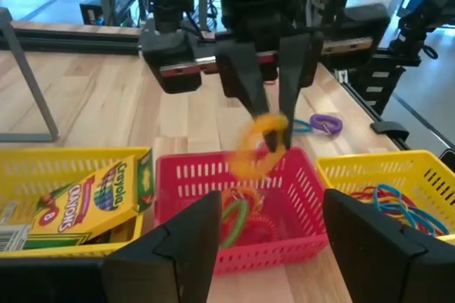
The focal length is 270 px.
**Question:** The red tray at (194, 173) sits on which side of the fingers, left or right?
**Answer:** left

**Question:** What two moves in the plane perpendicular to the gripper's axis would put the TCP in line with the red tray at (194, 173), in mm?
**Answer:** 69 to the left, 59 down

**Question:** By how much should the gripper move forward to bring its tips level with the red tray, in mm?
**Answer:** 159

